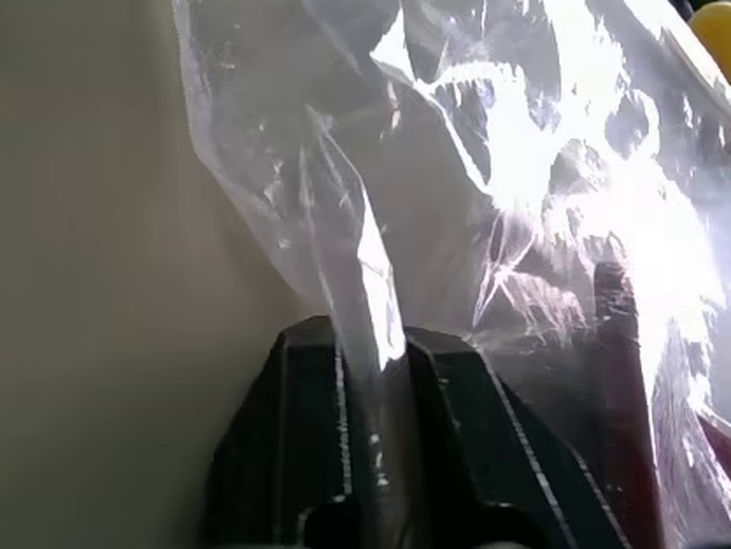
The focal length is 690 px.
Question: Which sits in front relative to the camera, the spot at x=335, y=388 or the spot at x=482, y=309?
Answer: The spot at x=335, y=388 is nearer the lens.

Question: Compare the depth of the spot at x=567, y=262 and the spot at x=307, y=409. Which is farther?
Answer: The spot at x=567, y=262 is the farther one.

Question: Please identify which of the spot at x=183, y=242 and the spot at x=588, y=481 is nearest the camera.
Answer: The spot at x=588, y=481 sits closer.

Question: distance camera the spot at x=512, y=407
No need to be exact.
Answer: Depth: 78mm.

